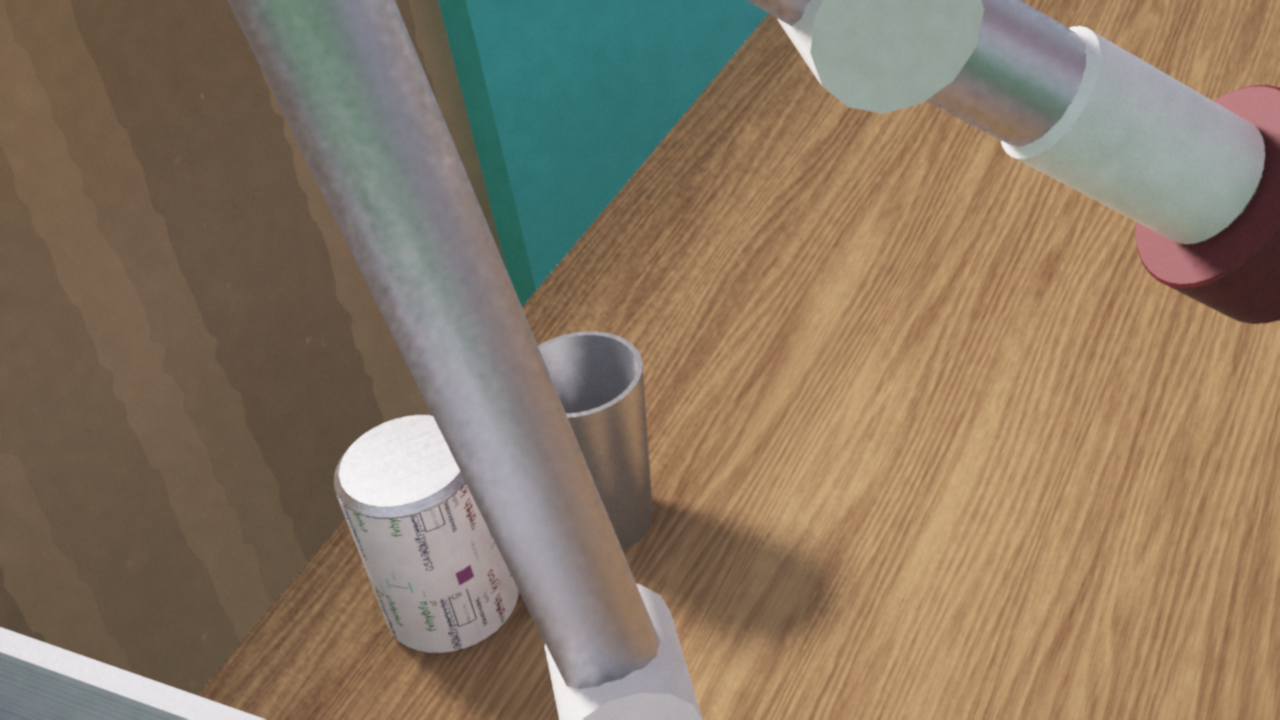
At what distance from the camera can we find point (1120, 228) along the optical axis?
98.0cm

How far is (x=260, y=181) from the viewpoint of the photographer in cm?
116.8

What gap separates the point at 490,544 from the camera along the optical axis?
2.481 feet

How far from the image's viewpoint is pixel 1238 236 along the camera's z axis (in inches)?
19.03

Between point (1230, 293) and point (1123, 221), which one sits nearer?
point (1230, 293)

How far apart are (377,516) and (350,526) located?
0.032m

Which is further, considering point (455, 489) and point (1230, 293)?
point (455, 489)

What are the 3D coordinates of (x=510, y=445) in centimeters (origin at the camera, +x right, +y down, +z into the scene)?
(-4.1, 2.7, 46.6)

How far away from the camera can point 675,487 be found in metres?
0.852

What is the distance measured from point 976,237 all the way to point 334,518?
2.124 feet

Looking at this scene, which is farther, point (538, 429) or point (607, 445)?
point (607, 445)

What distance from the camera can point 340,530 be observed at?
2.845 feet

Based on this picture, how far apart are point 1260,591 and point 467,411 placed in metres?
0.466

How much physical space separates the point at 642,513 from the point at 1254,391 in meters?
0.357

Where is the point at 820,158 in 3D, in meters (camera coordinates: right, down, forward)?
(0.135, -0.151, 1.104)

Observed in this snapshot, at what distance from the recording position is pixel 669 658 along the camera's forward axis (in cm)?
55.9

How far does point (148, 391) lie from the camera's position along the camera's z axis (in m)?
1.100
